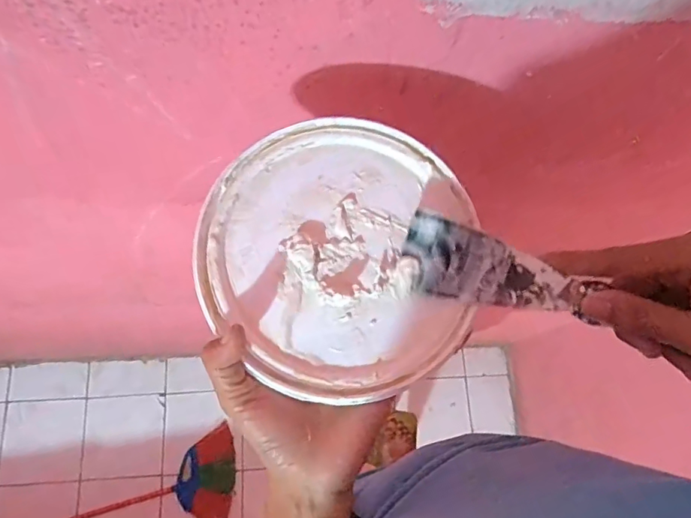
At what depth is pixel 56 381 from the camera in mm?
2065

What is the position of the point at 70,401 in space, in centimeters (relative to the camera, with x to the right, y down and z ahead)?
(-113.8, 59.0, 206.4)

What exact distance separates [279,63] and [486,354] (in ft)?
6.455

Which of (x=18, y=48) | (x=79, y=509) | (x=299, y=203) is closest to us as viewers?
(x=299, y=203)

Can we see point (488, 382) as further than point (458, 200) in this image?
Yes

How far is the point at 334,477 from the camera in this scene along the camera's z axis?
28.7cm

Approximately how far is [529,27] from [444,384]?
1.916 metres

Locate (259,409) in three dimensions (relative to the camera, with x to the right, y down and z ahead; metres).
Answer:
(-0.050, 0.087, 0.289)

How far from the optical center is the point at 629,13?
13.35 inches

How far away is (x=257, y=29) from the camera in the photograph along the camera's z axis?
1.134 feet

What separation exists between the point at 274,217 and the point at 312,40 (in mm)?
139

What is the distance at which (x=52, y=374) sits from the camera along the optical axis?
205.7cm

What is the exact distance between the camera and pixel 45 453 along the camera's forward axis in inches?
79.83

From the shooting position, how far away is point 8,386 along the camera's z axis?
2.047 meters

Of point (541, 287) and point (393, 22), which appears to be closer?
point (541, 287)

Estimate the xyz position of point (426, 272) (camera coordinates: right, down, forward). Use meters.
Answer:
(0.050, 0.008, 0.309)

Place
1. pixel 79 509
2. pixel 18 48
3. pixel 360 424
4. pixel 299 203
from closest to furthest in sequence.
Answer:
pixel 360 424
pixel 299 203
pixel 18 48
pixel 79 509

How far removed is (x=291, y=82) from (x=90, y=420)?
2.109 meters

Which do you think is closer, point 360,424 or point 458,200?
point 360,424

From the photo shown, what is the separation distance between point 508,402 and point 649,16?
196.2cm

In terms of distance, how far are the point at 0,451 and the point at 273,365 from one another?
230.1 cm

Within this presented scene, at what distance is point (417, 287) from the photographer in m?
0.312

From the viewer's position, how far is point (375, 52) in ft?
1.222
